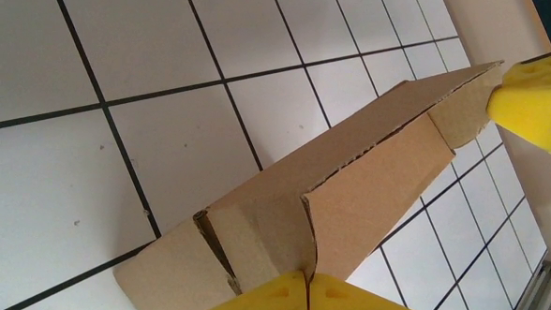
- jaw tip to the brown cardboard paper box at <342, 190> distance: 6 cm.
